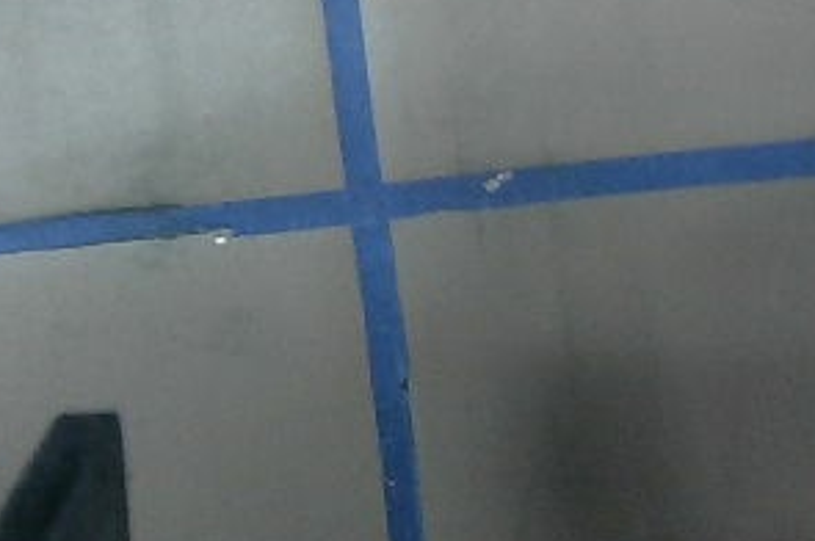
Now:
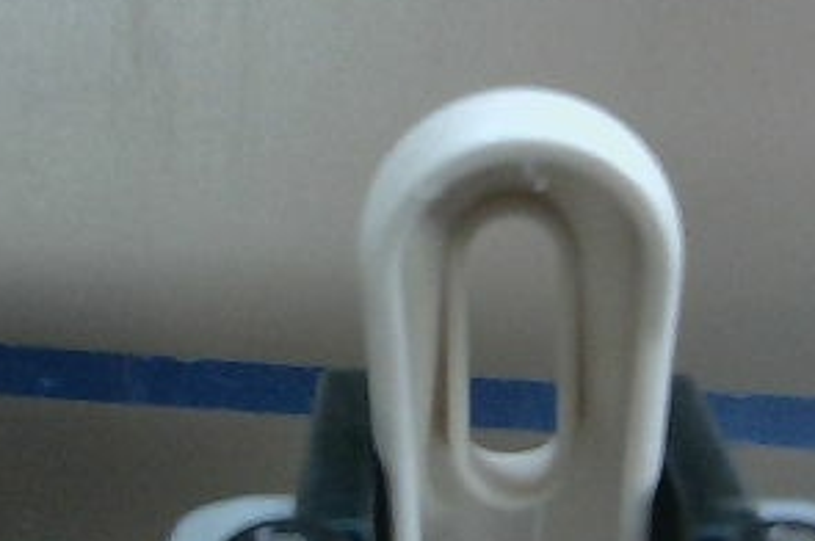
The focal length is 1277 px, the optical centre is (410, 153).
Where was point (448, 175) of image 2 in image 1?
moved
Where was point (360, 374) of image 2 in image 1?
on the gripper
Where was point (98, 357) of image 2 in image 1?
out of view
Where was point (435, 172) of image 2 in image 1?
moved
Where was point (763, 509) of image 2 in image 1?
on the gripper
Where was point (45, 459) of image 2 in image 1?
out of view
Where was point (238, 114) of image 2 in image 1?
out of view
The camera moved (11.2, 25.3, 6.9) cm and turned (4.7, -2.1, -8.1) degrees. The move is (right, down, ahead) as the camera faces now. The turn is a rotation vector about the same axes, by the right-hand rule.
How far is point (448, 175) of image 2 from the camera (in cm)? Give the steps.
Same point in image 1: it moved, so can't triangulate
Depth ≈ 12.6 cm
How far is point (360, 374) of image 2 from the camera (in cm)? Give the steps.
Same point in image 1: it moves with the camera, so can't triangulate
Depth ≈ 14.8 cm
